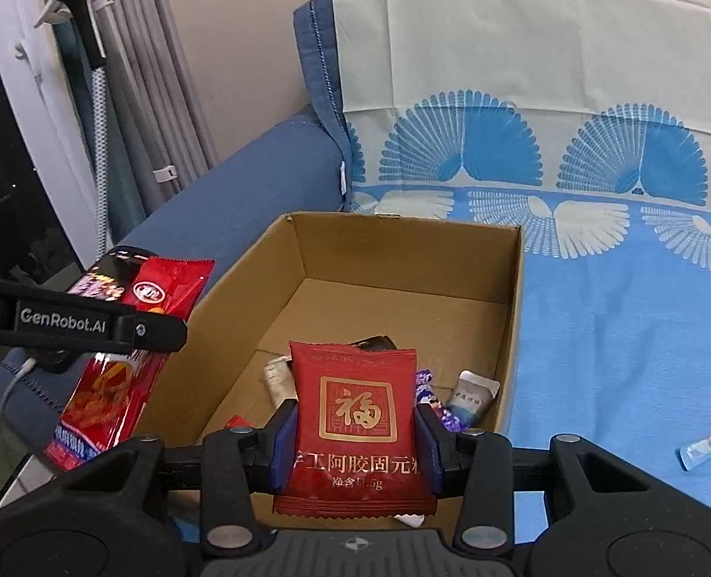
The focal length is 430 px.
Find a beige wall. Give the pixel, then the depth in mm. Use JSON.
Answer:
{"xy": [248, 11], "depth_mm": 832}

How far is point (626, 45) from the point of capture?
496 millimetres

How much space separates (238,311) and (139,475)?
392 millimetres

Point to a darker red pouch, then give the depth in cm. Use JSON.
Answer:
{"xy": [353, 414], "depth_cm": 12.6}

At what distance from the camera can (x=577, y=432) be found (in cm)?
36.0

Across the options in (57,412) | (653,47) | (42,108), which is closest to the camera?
(57,412)

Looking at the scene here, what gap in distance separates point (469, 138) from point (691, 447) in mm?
552

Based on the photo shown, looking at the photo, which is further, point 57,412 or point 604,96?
point 604,96

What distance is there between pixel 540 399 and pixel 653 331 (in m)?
0.182

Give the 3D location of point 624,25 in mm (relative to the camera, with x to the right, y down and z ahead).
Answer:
(412, -415, 481)

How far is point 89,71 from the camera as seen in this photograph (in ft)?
2.251

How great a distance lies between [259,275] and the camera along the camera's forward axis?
48.2cm

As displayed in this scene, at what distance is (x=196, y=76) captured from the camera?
98.6 cm

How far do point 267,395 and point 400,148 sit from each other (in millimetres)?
474

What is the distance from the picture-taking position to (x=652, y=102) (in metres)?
0.518

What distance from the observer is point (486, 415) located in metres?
0.360

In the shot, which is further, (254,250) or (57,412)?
(254,250)

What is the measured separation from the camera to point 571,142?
604 millimetres

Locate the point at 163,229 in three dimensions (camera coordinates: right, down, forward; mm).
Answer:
(-231, -74, 483)
